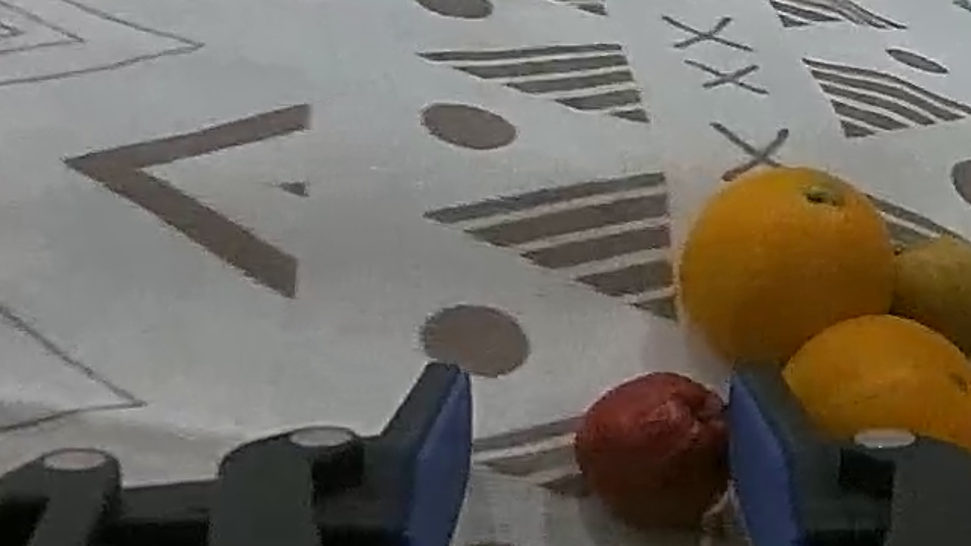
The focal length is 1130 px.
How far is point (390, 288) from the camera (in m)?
0.20
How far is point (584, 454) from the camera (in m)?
0.17
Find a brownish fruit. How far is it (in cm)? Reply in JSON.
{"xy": [648, 439], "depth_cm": 16.4}
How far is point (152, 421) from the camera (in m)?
0.16
